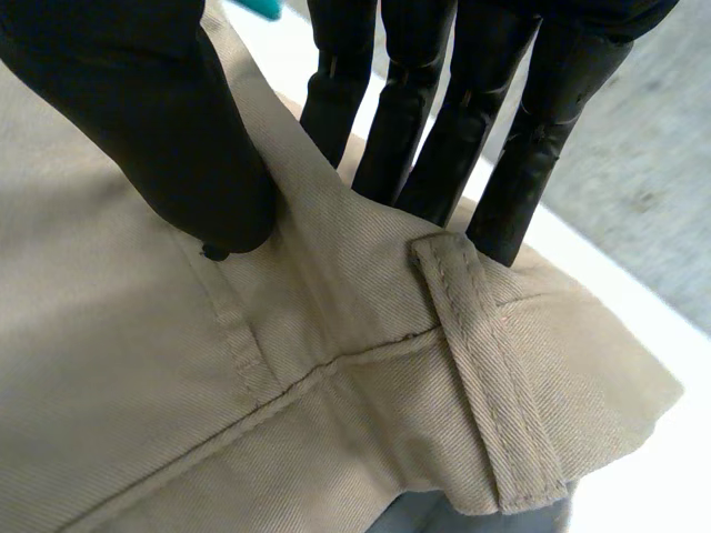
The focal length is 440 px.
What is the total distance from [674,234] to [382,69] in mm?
432

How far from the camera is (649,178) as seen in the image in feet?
1.573

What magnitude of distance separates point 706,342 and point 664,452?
30.6 cm

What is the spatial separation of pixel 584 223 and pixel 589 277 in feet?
0.487

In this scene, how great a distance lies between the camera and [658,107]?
464mm

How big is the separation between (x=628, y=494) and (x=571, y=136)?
443 millimetres

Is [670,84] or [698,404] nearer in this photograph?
[698,404]

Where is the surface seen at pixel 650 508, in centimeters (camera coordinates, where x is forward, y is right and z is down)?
(18.1, 12.5, 10.3)

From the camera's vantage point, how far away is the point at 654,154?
473 mm

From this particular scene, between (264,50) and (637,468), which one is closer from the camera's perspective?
(637,468)

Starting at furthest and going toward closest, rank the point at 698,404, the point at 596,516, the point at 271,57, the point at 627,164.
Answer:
the point at 627,164 → the point at 271,57 → the point at 698,404 → the point at 596,516

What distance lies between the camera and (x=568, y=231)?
0.507m

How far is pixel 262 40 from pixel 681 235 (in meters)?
0.488

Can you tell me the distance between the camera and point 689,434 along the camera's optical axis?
25.5cm

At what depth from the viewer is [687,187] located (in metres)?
0.462

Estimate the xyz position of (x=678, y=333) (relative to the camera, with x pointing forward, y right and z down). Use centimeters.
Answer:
(41.7, 31.4, 6.8)

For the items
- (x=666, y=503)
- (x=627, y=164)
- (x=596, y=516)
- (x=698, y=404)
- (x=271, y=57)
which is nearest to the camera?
(x=596, y=516)

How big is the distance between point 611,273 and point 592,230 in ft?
0.259

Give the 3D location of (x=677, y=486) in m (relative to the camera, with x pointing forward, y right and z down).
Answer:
(0.205, 0.154, 0.106)

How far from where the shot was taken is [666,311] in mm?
466

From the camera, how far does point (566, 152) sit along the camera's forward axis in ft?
1.718

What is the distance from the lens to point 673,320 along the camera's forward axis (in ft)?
1.486

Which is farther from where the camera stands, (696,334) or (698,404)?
(696,334)
